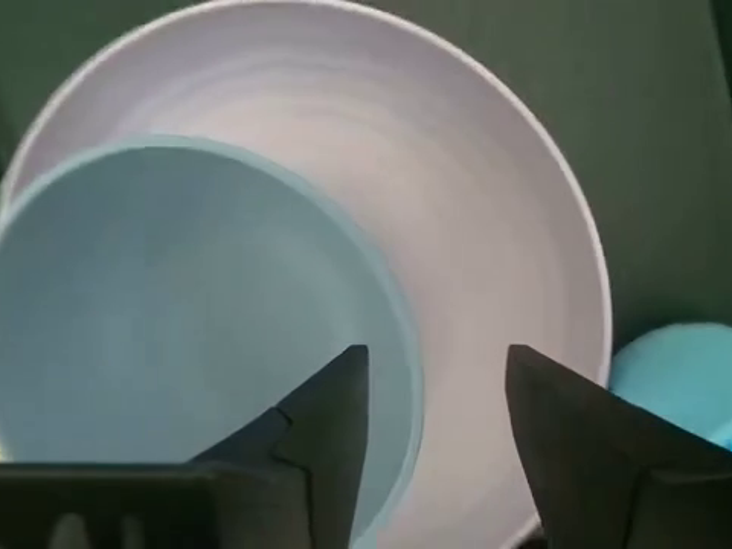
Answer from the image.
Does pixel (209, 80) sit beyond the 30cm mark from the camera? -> no
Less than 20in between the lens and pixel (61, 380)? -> yes
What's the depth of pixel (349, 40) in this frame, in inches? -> about 7.3in
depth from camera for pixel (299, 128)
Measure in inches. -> about 8.5in
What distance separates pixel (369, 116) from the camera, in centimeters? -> about 20.9cm
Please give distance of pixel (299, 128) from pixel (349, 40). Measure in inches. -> about 1.8in
